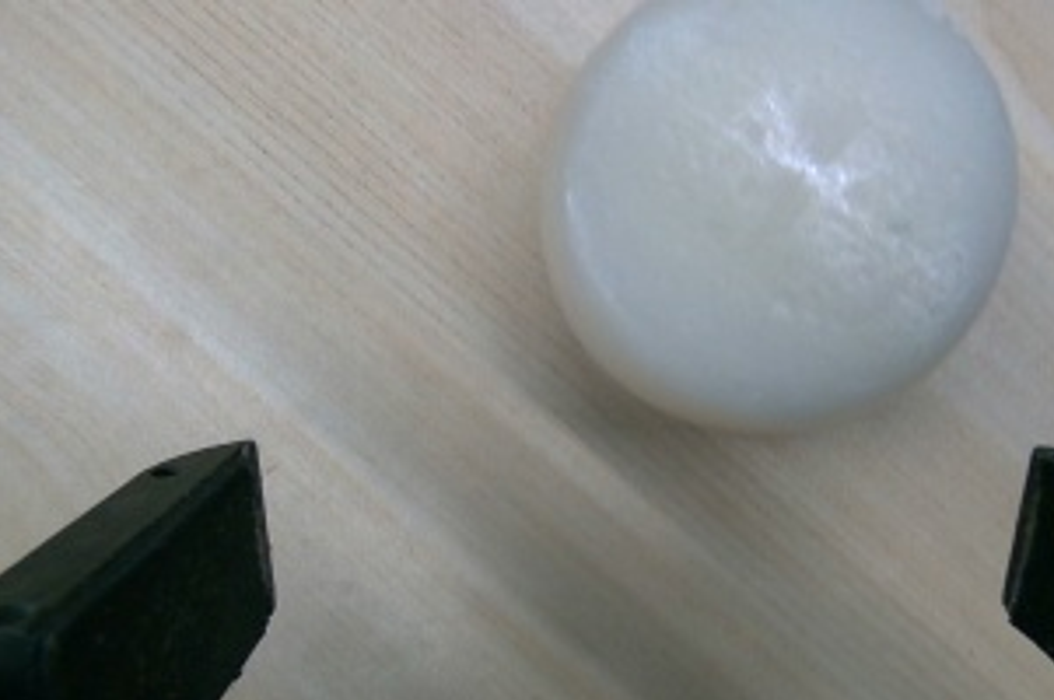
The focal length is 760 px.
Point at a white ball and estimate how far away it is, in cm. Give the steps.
Location: (779, 197)
Opposite edges: (544, 217), (1013, 217)
Size in pixels = 1013 - 544 = 469 px
Real size: about 6.2 cm
Depth = focal length * real size / size in pixels = 760 * 6.2 / 469 = 10.0 cm
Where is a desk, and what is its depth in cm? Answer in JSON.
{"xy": [180, 229], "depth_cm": 13.7}
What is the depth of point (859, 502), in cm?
14.0
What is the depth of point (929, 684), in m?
0.143
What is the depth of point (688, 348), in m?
0.100
